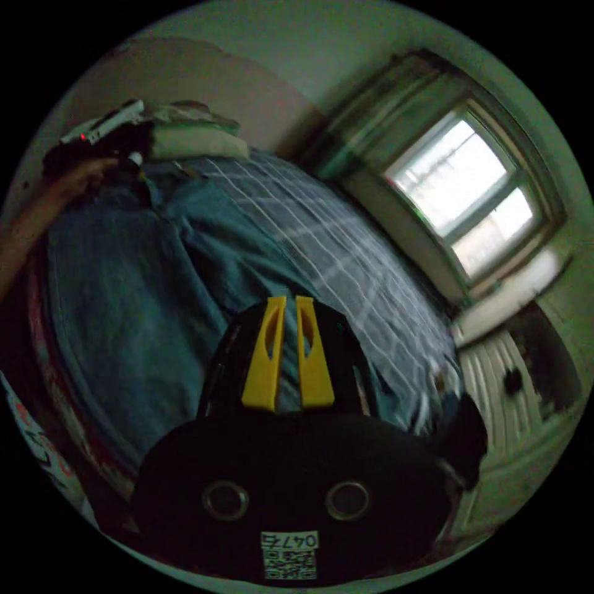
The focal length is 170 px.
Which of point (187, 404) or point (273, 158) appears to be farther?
point (273, 158)

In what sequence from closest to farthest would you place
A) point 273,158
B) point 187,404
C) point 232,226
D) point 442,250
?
point 187,404 < point 232,226 < point 273,158 < point 442,250

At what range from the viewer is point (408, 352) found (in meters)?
0.77

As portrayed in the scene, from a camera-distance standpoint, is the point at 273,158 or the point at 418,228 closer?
the point at 273,158

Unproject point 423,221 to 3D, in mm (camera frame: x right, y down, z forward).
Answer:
(1344, -871, 1485)

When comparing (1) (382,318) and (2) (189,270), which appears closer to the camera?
(2) (189,270)

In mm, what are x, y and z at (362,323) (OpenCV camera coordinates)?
(247, 85, 647)

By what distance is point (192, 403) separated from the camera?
0.735 feet

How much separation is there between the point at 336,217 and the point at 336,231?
0.22 m

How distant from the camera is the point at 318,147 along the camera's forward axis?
132.4cm

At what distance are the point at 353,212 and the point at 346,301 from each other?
117.6 cm

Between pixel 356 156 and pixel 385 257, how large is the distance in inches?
46.90

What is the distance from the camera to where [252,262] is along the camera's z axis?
16.79 inches

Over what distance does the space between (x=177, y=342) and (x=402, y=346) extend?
0.90 m

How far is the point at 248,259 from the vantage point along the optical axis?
0.42 metres

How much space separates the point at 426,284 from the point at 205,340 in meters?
2.27

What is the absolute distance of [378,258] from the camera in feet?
3.86

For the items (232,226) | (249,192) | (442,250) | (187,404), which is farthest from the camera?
(442,250)

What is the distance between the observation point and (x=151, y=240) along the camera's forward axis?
262 millimetres

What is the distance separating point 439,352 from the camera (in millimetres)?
1060

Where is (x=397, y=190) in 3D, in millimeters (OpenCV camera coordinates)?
(1073, -1215, 1495)

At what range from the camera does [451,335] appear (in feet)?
4.60

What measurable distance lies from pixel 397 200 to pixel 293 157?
3.901ft
